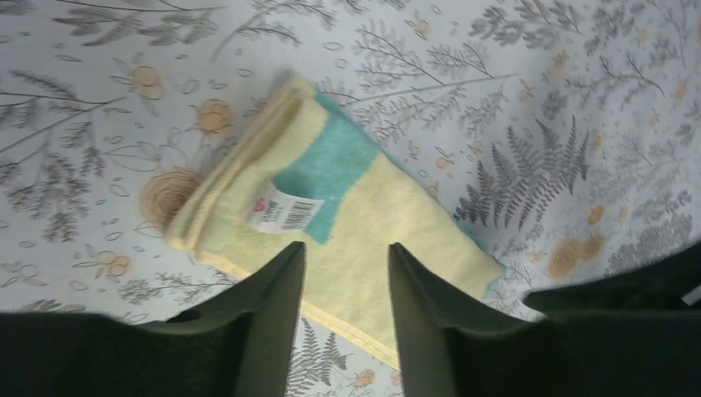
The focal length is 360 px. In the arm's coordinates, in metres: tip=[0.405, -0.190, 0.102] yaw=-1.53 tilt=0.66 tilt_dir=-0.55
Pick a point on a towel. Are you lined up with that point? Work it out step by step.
Towel: at (307, 185)
Going straight down, the gripper lands at: (299, 196)
Gap right in the picture ≈ 0.008 m
Gap up in the picture ≈ 0.004 m
Picture right, in the arm's axes = (cos(yaw), sin(yaw)) = (cos(-1.53), sin(-1.53)) = (0.041, -0.999)
Picture up, in the arm's axes = (-sin(yaw), cos(yaw)) = (0.999, 0.041)
Move = gap right * picture right + gap up * picture up = 0.008 * (0.041, -0.999) + 0.004 * (0.999, 0.041) = (0.004, -0.008) m
New position = tip + move = (0.405, -0.190) + (0.004, -0.008) = (0.409, -0.198) m
Distance to move = sqrt(0.004^2 + (-0.008)^2) = 0.009 m
Lined up (within 0.02 m)? 0.009 < 0.02, so yes
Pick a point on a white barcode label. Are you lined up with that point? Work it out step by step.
White barcode label: at (281, 214)
Going straight down, the gripper lands at: (299, 196)
Gap right in the picture ≈ -0.011 m
Gap up in the picture ≈ -0.010 m
Picture right, in the arm's axes = (cos(yaw), sin(yaw)) = (cos(-1.53), sin(-1.53)) = (0.041, -0.999)
Picture up, in the arm's axes = (-sin(yaw), cos(yaw)) = (0.999, 0.041)
Move = gap right * picture right + gap up * picture up = -0.011 * (0.041, -0.999) + (-0.010) * (0.999, 0.041) = (-0.010, 0.011) m
New position = tip + move = (0.405, -0.190) + (-0.010, 0.011) = (0.395, -0.179) m
Distance to move = sqrt((-0.010)^2 + 0.011^2) = 0.015 m
Lined up (within 0.02 m)? 0.015 < 0.02, so yes
